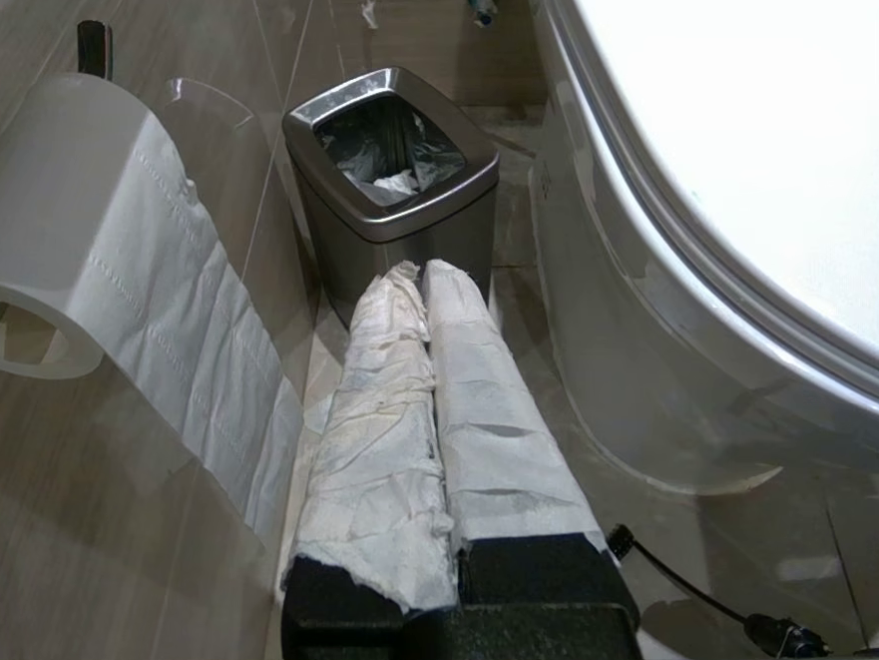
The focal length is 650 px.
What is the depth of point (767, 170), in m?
0.39
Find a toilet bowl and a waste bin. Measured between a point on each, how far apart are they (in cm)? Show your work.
Toilet bowl: at (761, 179), depth: about 39.2 cm
Waste bin: at (393, 157), depth: about 86.2 cm
Gap across the image: about 24.3 cm
Depth gap = 86.2 - 39.2 = 47.0 cm
Distance = sqrt(gap across the image^2 + depth gap^2) = sqrt(24.3^2 + 47.0^2) = 52.9 cm
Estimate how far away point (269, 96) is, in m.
0.75
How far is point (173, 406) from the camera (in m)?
0.29
